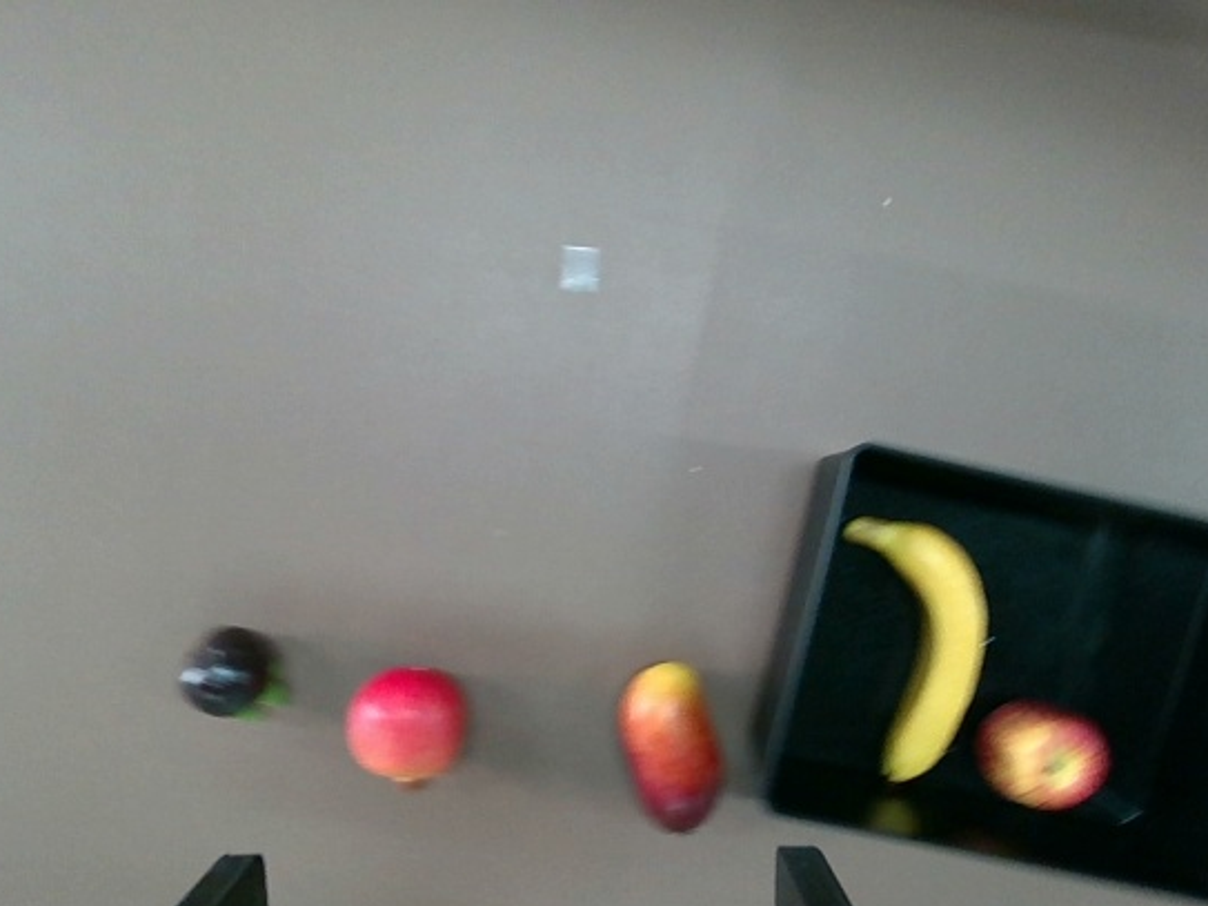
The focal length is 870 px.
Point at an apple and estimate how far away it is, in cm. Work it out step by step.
Location: (1046, 757)
Opposite edges: (1024, 805), (1059, 708)
Size in the image = √((1059 − 1024)² + (805 − 708)²) = 103 px
True size ≈ 7.0 cm
Depth = focal length × true size / size in the image = 870 × 7.0 / 103 = 59.1 cm
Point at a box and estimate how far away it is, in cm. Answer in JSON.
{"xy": [1135, 617], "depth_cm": 62.5}
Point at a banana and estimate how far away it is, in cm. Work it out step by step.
Location: (933, 562)
Opposite edges: (907, 523), (945, 749)
Size in the image = √((945 − 907)² + (749 − 523)²) = 229 px
True size ≈ 16.3 cm
Depth = focal length × true size / size in the image = 870 × 16.3 / 229 = 61.9 cm
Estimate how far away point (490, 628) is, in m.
0.629
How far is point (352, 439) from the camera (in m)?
0.611
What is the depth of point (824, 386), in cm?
60.6
